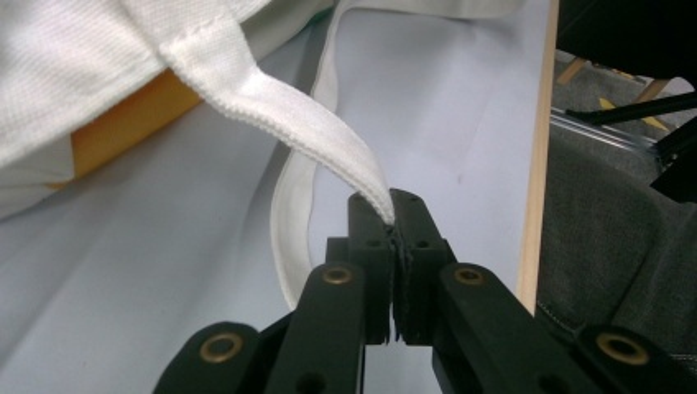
Depth estimate for the spot at pixel 646,150, please. Tell me briefly. Approximately 1.433 metres.
How far away from the viewer does the spot at pixel 620,251 sit? Tell me briefly. 0.341 metres from the camera.
How far does the spot at pixel 548,94 lie from the point of view of this shot? Tell me briefly. 0.244 metres.
please estimate depth for the spot at pixel 22,311
Tell me briefly. Close to 0.126 metres.
Does the spot at pixel 153,32 sit beyond the 0.034 metres mark from the camera? Yes
Give the depth of the spot at pixel 314,140 relative to the camera. Tell me briefly. 0.085 metres from the camera.
Please report the distance between the lens and the spot at pixel 234,173. Tell me briefly. 0.167 metres or so.
